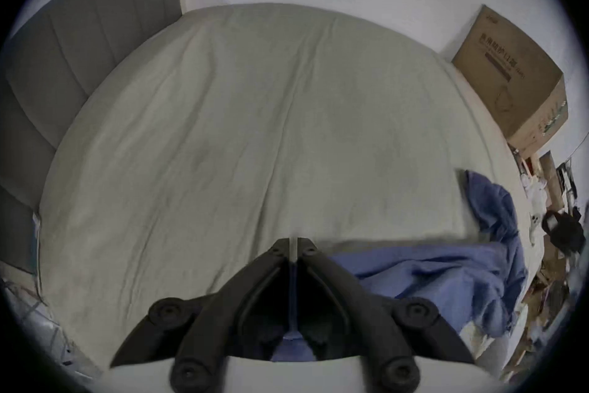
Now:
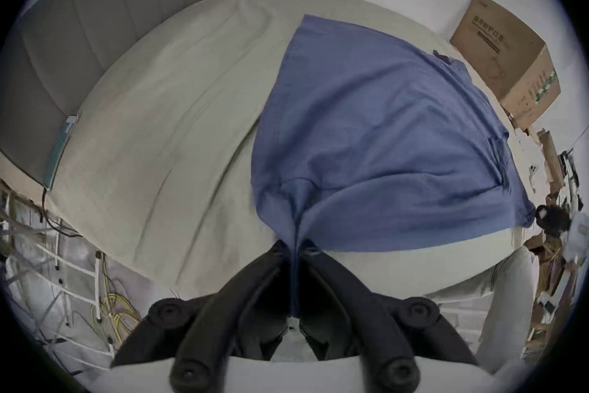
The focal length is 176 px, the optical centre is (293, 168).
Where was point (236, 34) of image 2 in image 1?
[158, 132]
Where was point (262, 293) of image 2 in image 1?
on the gripper
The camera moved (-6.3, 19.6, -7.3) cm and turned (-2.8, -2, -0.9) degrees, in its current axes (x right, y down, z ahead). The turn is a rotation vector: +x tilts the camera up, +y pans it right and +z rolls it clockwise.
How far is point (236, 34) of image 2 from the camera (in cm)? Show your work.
Same point in image 1: (158, 132)
Lens distortion: too large to triangulate
Depth ≈ 26.1 cm
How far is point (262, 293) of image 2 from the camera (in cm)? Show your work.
Same point in image 1: it moves with the camera, so can't triangulate
Depth ≈ 6.1 cm
